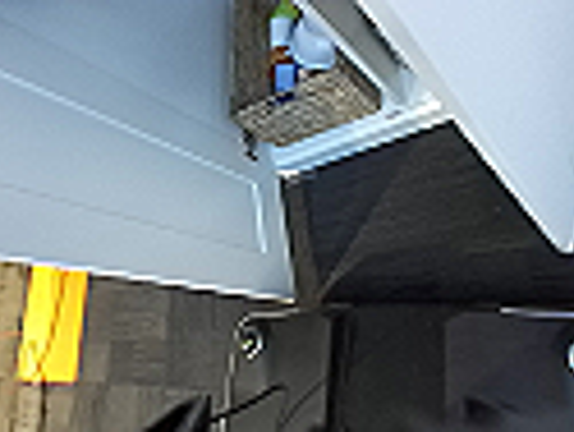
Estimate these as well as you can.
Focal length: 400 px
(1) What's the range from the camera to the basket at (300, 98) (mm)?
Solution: approximately 918 mm
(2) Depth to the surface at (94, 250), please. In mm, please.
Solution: approximately 685 mm
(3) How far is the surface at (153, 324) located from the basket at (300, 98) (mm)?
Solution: approximately 978 mm
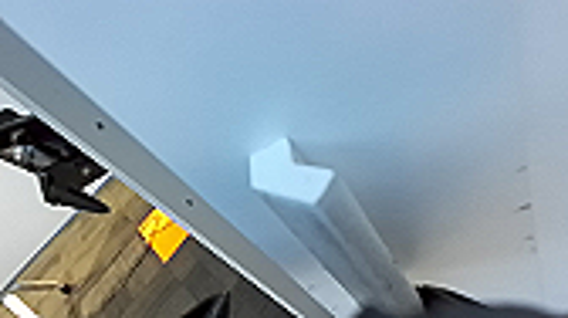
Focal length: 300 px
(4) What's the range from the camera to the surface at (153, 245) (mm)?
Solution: approximately 2025 mm
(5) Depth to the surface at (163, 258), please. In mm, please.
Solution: approximately 1876 mm
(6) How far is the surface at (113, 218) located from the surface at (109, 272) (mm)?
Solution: approximately 612 mm
